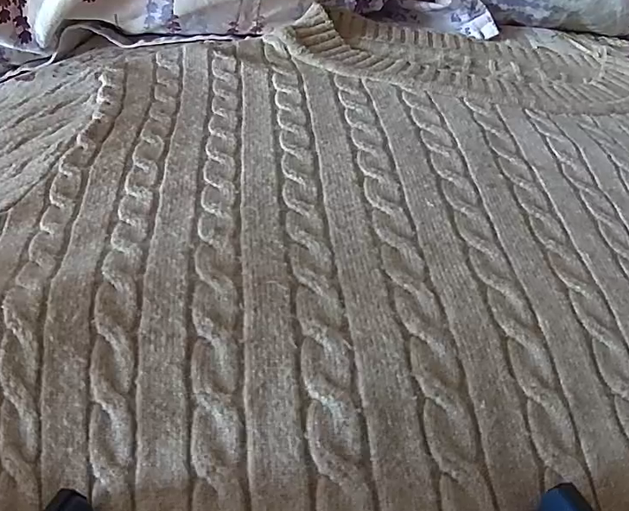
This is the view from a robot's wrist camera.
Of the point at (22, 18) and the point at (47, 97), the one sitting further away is the point at (22, 18).
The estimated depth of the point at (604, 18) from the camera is 46.0 centimeters.
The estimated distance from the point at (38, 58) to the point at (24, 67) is 1.7 centimeters.
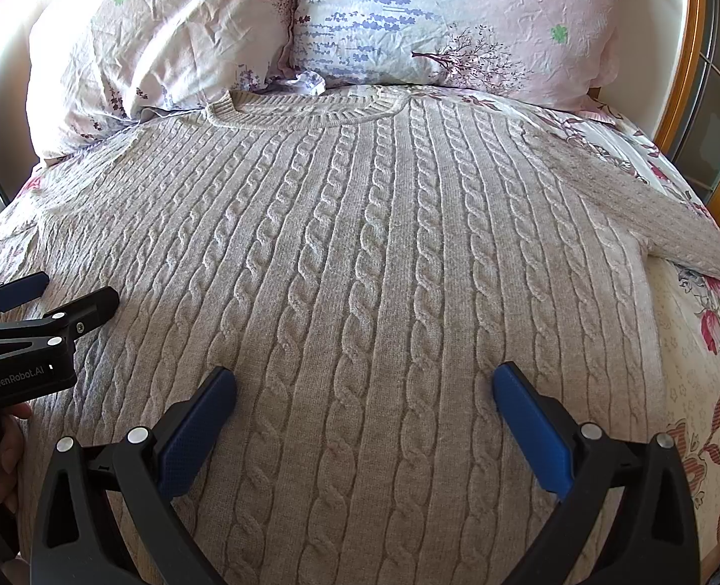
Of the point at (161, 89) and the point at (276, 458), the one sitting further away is the point at (161, 89).
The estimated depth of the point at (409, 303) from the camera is 12.1 centimeters.
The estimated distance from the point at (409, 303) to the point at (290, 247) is 5.9 centimeters.
